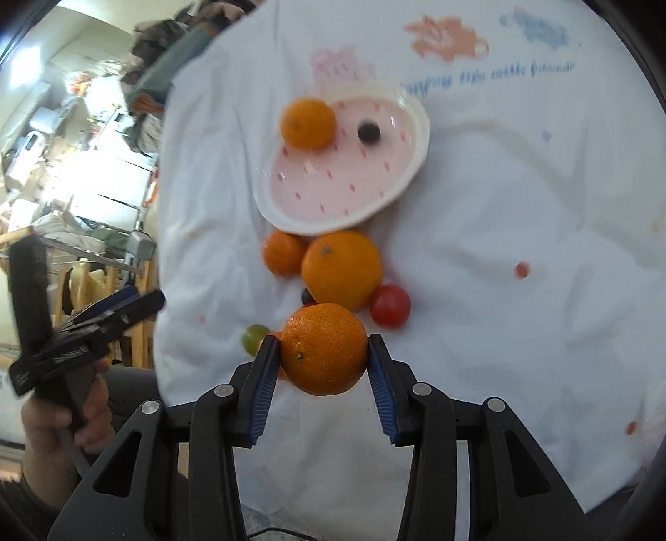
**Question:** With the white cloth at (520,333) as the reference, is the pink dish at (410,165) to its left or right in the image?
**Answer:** left

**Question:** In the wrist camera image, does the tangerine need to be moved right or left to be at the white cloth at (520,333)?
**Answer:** right

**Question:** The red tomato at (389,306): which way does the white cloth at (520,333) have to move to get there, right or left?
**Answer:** left

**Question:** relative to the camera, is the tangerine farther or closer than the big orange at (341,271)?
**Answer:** closer

